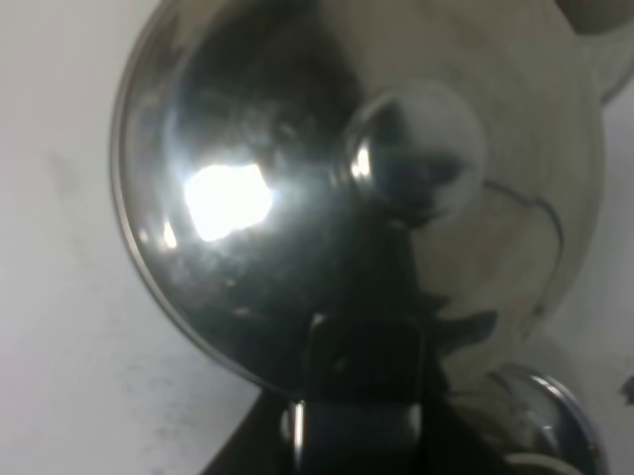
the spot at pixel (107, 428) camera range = 6.8 in
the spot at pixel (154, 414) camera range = 6.9 in
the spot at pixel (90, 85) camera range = 6.8 in
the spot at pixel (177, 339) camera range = 7.0 in
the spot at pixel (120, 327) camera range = 6.8 in
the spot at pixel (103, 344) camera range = 6.8 in
